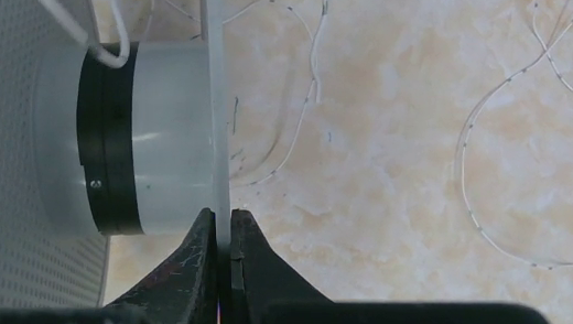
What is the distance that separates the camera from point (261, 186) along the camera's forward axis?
31.9 centimetres

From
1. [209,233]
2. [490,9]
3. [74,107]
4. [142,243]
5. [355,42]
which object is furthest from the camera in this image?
[490,9]

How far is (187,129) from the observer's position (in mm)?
163

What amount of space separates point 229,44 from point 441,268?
0.218m

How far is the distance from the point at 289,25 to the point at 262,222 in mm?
133

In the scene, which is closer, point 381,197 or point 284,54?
point 284,54

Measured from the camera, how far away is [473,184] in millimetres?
359

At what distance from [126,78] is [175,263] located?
3.59 inches

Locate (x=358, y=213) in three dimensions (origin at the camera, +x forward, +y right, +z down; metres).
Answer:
(0.337, 0.049, 0.035)

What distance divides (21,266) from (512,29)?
0.356m

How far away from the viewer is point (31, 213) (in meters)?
0.147

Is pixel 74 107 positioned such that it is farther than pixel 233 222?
Yes

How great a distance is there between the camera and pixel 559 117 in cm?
37.4

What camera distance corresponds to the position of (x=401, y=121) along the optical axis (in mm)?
342

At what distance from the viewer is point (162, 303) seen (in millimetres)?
77

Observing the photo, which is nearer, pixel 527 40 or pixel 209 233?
pixel 209 233

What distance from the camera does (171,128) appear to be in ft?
0.534

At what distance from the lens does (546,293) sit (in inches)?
14.87

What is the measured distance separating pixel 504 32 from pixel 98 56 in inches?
11.95

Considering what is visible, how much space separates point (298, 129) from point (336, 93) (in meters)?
0.037

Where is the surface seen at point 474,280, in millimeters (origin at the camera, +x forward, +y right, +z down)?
(362, 136, 86)

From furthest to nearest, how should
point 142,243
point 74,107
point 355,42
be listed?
point 355,42 > point 142,243 > point 74,107

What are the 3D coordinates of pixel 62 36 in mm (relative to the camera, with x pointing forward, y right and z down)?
(170, -84, -47)
